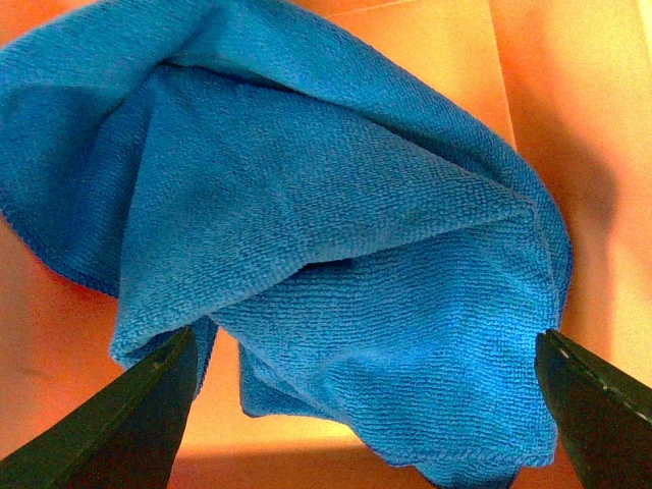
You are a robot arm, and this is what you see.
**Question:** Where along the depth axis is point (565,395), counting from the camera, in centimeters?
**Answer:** 8.8 cm

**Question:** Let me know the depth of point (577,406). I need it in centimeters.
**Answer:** 8.4 cm

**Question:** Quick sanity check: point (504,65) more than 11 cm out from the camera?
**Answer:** yep

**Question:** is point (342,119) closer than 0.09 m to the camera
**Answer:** nope

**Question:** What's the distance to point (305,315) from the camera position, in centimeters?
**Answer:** 12.5 cm

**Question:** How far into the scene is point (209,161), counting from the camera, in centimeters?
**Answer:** 15.3 cm

